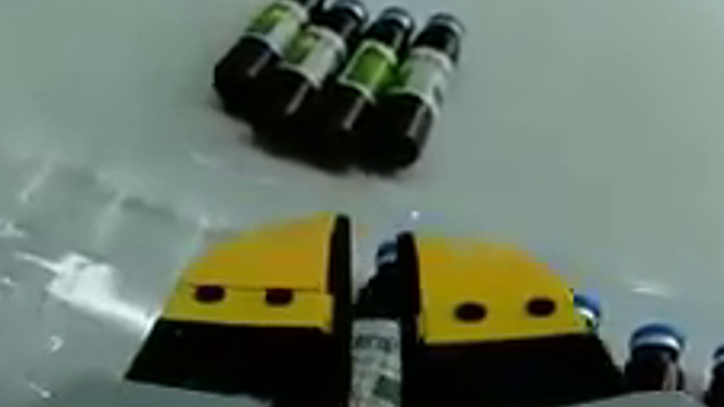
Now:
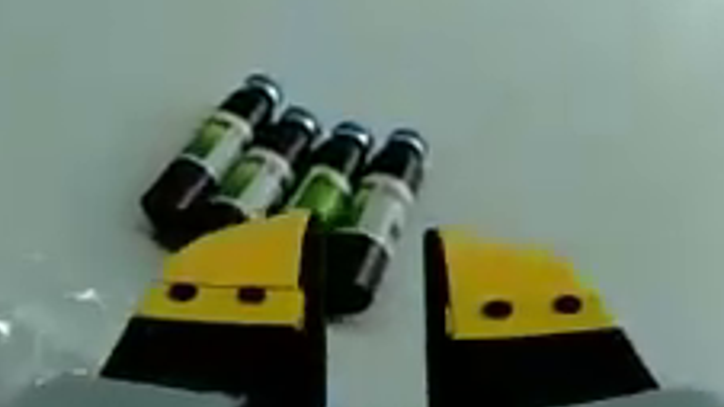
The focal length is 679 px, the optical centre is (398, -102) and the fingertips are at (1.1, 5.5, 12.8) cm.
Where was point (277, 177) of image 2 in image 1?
[332, 50]
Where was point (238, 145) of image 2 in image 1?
[296, 26]
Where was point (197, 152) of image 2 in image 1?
[260, 31]
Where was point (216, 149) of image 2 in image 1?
[276, 28]
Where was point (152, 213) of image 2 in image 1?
[221, 84]
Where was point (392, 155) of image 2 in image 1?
[433, 34]
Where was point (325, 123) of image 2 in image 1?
[372, 9]
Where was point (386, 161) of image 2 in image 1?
[428, 38]
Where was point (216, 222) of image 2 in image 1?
[279, 92]
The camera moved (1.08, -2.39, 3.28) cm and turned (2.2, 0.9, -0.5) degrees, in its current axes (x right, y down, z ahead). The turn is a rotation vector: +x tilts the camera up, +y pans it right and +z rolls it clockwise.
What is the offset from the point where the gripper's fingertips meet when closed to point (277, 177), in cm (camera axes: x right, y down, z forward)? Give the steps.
Match in image 1: (332, 50)
Lens distortion: too large to triangulate
Depth by eye ≈ 18.9 cm
Right of the camera ≈ -3.6 cm
Down from the camera ≈ 8.4 cm
Offset = (right, down, depth) − fingertips = (-3.6, 8.4, 18.9) − (1.1, 5.5, 12.8) = (-4.7, 2.9, 6.1) cm
Is that point where the fingertips would close? no
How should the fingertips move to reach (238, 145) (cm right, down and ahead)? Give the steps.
Match in image 1: (296, 26)
Lens distortion: too large to triangulate
Depth by eye ≈ 20.0 cm
Right of the camera ≈ -5.0 cm
Down from the camera ≈ 7.8 cm
Offset = (right, down, depth) − fingertips = (-5.0, 7.8, 20.0) − (1.1, 5.5, 12.8) = (-6.1, 2.3, 7.2) cm
Is that point where the fingertips would close? no
